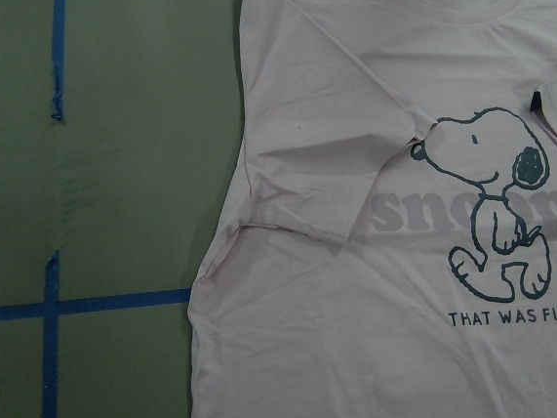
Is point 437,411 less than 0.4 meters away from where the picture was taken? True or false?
True.

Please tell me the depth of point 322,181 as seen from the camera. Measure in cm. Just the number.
37.1

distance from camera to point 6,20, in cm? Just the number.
39.1

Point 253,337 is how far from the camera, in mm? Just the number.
329

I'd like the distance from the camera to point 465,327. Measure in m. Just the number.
0.346

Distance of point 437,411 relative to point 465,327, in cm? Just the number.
6.6

